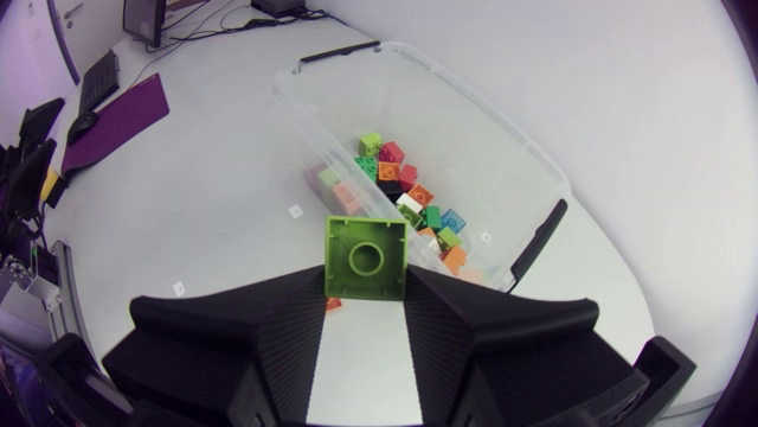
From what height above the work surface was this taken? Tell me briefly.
It's 32.6 cm up.
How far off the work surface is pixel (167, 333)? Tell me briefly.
It's 27.7 cm up.
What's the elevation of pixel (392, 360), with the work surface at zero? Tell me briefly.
It's 0.0 cm up.
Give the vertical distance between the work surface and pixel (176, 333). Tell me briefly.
Its height is 27.8 cm.
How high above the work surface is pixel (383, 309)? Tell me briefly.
Its height is 0.0 cm.
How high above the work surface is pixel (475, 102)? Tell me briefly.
Its height is 17.0 cm.
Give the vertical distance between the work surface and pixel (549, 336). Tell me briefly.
It's 28.5 cm up.
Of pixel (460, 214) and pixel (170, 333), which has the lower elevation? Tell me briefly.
It's pixel (460, 214).
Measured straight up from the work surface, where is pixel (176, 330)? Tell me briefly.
Its height is 27.9 cm.
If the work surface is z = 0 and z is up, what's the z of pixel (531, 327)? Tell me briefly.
Its height is 28.6 cm.
